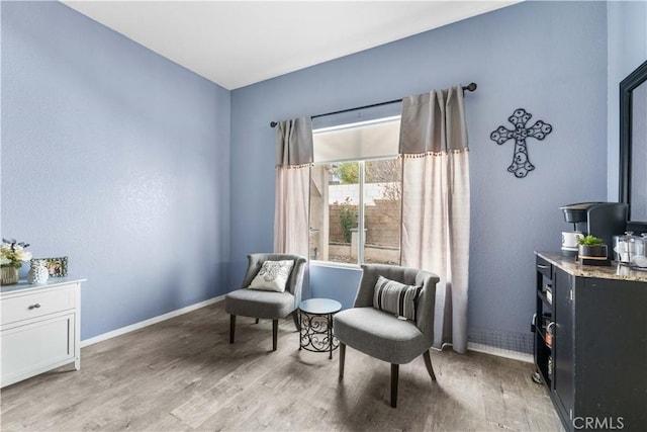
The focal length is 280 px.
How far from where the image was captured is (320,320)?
10.3ft

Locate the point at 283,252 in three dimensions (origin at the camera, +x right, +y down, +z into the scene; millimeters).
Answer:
(-492, 449, 3455)

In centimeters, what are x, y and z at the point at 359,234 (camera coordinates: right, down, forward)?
(41, 21, 322)

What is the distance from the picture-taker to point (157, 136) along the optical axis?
316 centimetres

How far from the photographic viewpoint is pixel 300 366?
2232 millimetres

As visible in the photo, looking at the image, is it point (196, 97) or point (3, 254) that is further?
point (196, 97)

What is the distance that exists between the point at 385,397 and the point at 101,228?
114 inches

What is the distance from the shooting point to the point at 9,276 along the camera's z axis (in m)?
2.00

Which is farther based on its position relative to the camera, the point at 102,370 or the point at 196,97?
the point at 196,97

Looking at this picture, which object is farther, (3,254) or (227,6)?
(227,6)

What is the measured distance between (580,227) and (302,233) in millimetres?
2531

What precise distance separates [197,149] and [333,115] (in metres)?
1.80

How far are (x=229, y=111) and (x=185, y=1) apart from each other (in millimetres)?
1718

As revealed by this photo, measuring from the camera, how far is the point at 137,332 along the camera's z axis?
113 inches

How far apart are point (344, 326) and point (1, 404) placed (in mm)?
2212

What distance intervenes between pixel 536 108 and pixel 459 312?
1.83 meters

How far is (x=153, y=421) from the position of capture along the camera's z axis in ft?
5.32

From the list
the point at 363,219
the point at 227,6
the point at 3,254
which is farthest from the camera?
the point at 363,219

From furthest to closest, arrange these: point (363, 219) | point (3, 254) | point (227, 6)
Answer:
point (363, 219), point (227, 6), point (3, 254)

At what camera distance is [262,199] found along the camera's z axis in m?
3.81

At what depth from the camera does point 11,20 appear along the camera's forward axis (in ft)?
7.06

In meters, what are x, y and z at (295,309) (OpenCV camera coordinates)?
(-0.27, 0.91, 2.74)

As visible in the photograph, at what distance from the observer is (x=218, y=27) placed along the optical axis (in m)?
2.75
